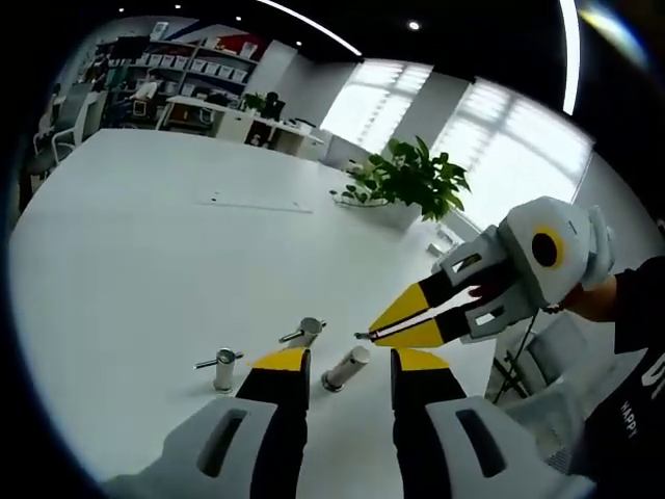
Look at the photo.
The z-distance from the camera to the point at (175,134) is 57.0 cm.
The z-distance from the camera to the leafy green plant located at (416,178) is 72.9 cm.
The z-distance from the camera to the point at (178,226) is 26.8 cm.
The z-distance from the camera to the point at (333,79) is 383.0 cm.
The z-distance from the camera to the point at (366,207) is 87.2 cm.
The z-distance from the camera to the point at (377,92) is 309.7 cm.
